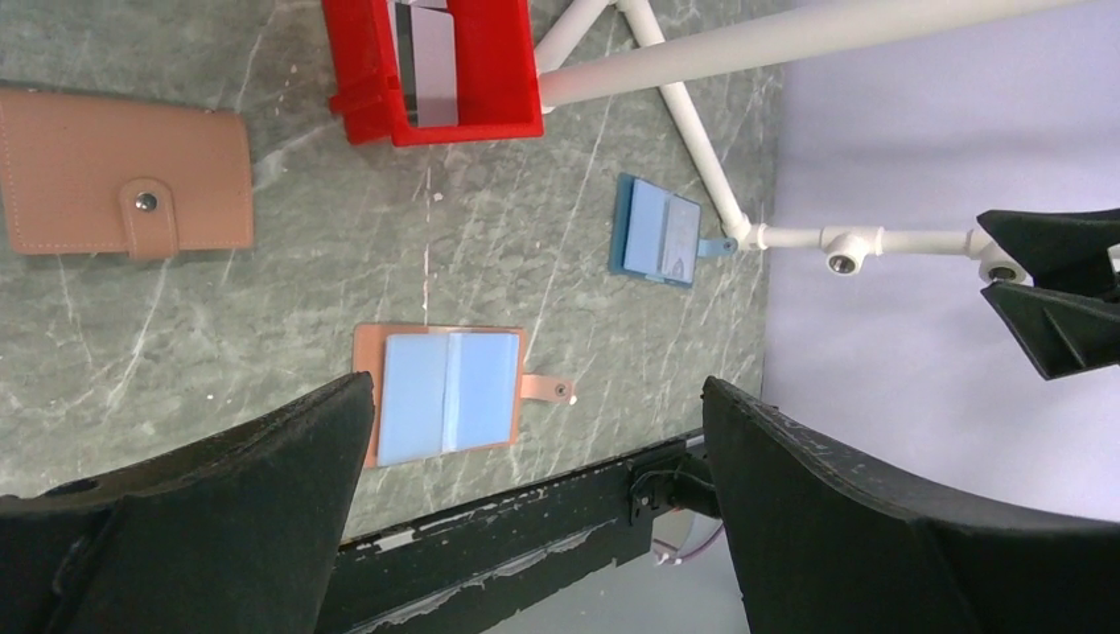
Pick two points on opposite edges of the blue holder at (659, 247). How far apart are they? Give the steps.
Physical size ~ 9.9 cm
Opposite edges: (664, 282), (681, 197)
Apparent size = sqrt((681 - 664)**2 + (282 - 197)**2) = 87 px
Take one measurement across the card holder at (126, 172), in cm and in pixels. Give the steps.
Physical size ~ 7.7 cm
Opposite edges: (122, 252), (129, 100)
Apparent size = sqrt((129 - 122)**2 + (252 - 100)**2) = 152 px
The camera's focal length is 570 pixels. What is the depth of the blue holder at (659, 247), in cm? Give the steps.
Depth = focal length * physical size / apparent size = 570 * 9.9 / 87 = 64.9 cm
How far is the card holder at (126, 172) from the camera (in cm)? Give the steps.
Depth = focal length * physical size / apparent size = 570 * 7.7 / 152 = 28.9 cm
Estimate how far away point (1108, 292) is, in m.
0.42
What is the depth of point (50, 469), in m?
0.29
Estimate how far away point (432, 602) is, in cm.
46.6
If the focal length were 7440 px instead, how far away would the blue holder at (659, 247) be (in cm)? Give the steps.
Depth = focal length * physical size / apparent size = 7440 * 9.9 / 87 = 846.6 cm
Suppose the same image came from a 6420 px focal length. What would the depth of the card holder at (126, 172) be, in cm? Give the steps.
Depth = focal length * physical size / apparent size = 6420 * 7.7 / 152 = 325.2 cm
